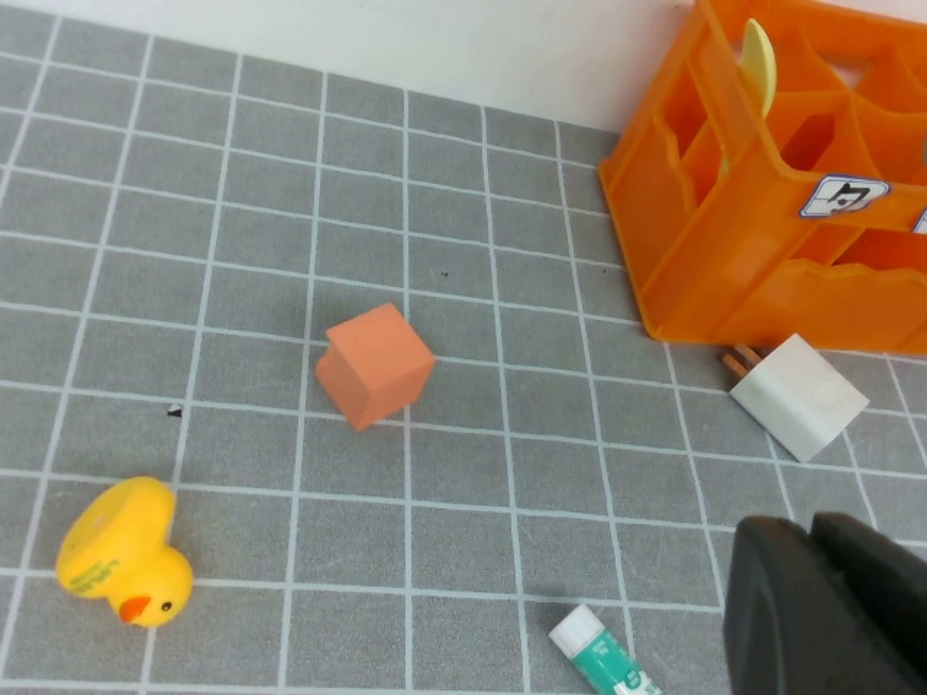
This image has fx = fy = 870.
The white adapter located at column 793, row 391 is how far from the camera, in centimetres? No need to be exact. 45 centimetres.
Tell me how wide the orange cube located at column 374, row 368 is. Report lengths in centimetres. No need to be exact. 5 centimetres.
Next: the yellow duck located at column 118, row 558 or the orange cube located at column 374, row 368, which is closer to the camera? The yellow duck.
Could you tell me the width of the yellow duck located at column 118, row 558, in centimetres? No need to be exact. 5 centimetres.
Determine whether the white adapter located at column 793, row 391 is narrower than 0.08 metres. Yes.
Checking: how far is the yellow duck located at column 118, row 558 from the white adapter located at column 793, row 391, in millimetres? 327 millimetres.
